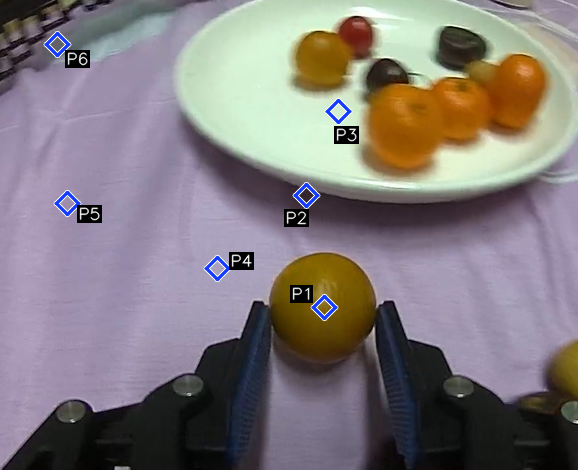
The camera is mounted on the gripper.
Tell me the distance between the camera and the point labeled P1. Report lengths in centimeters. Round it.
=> 11
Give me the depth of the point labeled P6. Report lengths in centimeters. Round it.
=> 34
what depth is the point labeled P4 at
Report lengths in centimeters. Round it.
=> 17
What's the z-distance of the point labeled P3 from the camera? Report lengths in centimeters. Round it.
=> 23
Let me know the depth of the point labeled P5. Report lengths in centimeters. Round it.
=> 21
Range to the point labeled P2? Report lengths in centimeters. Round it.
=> 19
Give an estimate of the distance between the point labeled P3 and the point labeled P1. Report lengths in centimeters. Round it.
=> 15
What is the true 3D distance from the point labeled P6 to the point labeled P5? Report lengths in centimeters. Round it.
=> 26
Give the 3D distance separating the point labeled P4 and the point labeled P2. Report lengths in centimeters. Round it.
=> 6
